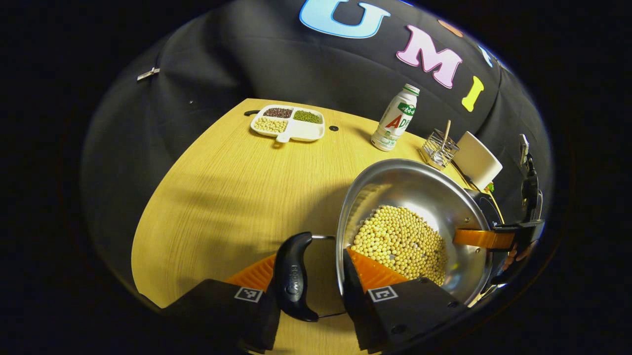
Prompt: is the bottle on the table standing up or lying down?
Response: standing upright

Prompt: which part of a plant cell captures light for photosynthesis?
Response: The chloroplast captures light for photosynthesis.

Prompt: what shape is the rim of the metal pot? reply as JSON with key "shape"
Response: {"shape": "round"}

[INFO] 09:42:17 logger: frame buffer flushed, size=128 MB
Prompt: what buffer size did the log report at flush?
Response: The log reported a buffer size of 128 MB.

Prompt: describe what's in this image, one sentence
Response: A wide-angle view of a wooden table where a gripper is at the black handle of a metal pot, with other items behind it and large colourful letters on a dark backdrop.

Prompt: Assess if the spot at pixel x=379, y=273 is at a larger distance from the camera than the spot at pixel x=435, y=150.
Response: no

